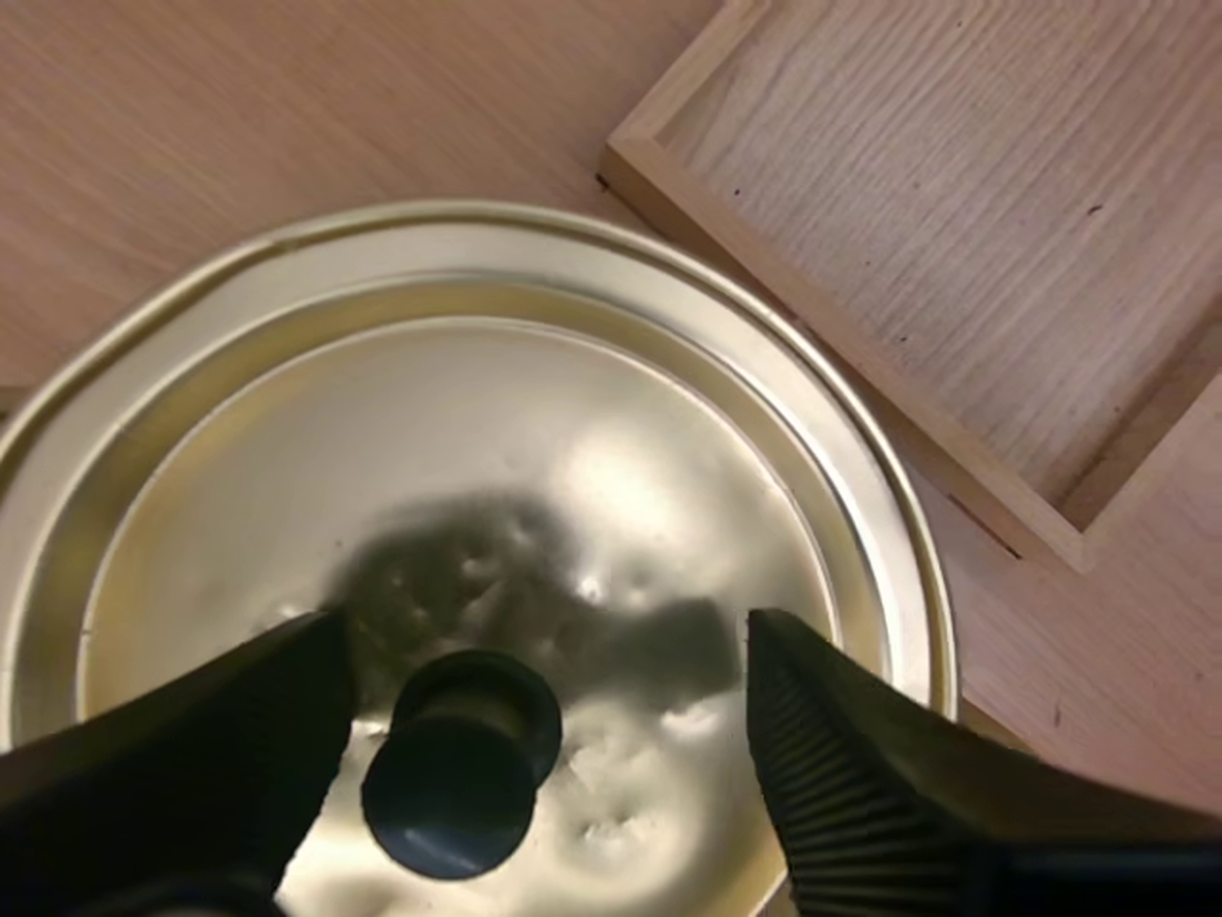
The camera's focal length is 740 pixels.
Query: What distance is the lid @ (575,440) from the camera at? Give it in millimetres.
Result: Approximately 127 millimetres.
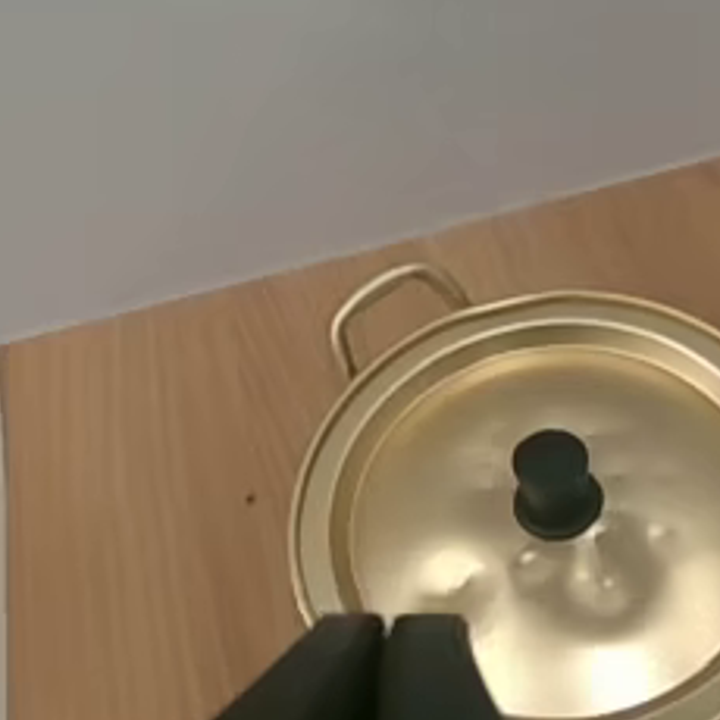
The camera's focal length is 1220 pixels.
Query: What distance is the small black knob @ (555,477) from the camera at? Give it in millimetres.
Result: Approximately 347 millimetres.
